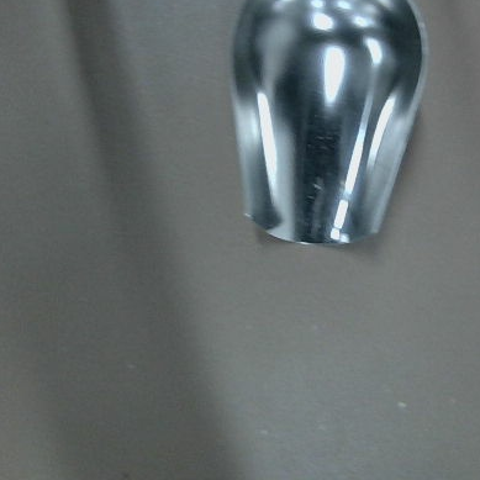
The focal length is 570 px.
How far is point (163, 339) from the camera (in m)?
0.31
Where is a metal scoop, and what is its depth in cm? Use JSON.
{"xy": [330, 35], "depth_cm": 28.5}
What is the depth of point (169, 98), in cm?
31.4
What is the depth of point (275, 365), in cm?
31.4
